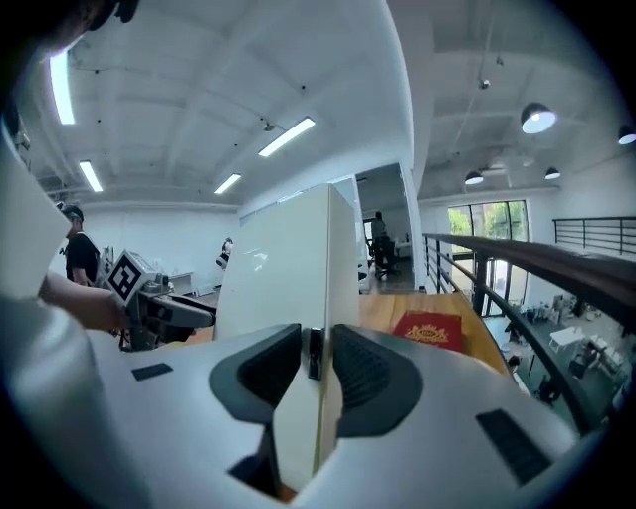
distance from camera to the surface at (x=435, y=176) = 3.88 metres
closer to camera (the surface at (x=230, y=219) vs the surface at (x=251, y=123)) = the surface at (x=251, y=123)
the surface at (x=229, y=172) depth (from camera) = 3.62 metres
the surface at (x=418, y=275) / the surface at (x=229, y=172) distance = 5.31 metres
